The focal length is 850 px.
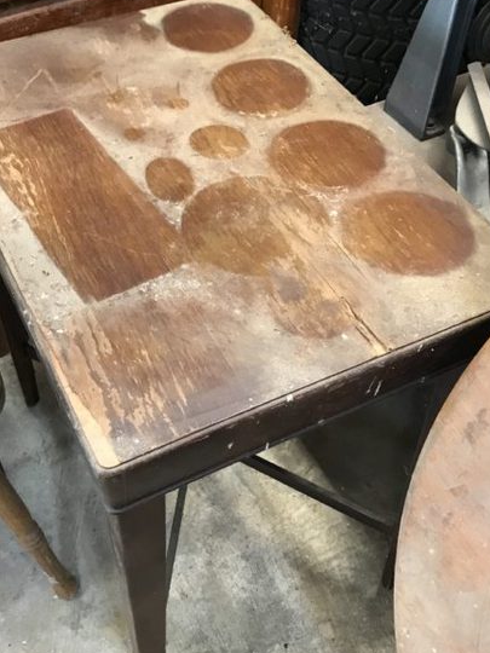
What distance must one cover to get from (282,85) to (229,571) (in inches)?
29.7

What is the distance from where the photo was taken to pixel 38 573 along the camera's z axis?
1343 mm

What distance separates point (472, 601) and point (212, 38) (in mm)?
777

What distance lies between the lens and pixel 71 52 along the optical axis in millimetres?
1112

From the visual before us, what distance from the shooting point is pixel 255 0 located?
5.00ft

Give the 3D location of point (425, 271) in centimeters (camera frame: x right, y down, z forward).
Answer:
(18, -6, 88)

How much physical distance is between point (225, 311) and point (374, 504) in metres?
0.66

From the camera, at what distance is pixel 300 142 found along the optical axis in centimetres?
101

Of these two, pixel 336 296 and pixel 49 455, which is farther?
pixel 49 455

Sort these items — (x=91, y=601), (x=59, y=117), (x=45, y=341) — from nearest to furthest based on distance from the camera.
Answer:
(x=45, y=341), (x=59, y=117), (x=91, y=601)

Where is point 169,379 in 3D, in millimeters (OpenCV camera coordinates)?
(-69, 48, 778)

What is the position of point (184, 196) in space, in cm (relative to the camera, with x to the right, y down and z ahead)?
(-7, -14, 94)

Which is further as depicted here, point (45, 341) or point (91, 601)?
point (91, 601)

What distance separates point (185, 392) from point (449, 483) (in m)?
0.25

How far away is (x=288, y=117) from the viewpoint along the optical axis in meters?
1.03

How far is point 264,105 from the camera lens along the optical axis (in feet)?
3.43

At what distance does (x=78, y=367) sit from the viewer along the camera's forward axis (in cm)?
78

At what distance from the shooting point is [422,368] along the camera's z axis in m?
0.86

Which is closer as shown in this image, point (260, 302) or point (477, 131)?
point (260, 302)

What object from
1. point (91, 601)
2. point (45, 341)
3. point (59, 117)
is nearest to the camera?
point (45, 341)

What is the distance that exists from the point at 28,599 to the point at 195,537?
28 centimetres

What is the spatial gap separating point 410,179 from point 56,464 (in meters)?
0.82

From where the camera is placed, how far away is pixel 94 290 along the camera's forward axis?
0.84 meters
